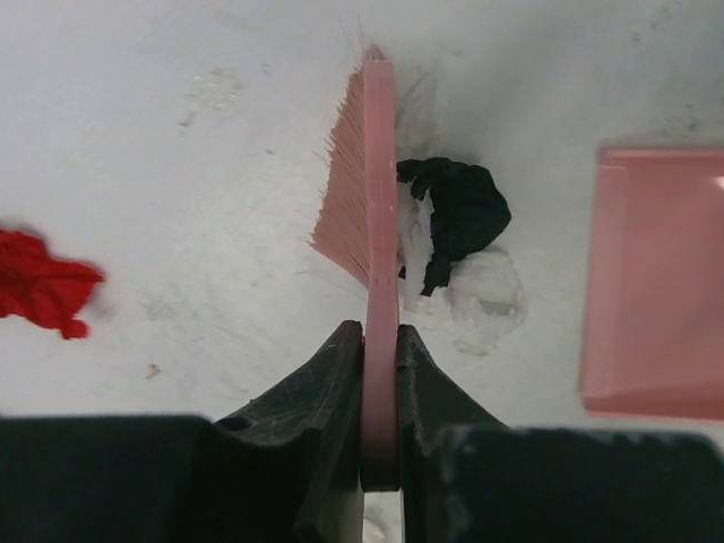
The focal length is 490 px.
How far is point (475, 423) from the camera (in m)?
0.077
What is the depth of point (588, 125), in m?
0.242
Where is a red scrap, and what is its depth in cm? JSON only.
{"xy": [24, 279], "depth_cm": 24.8}
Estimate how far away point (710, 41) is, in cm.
23.2
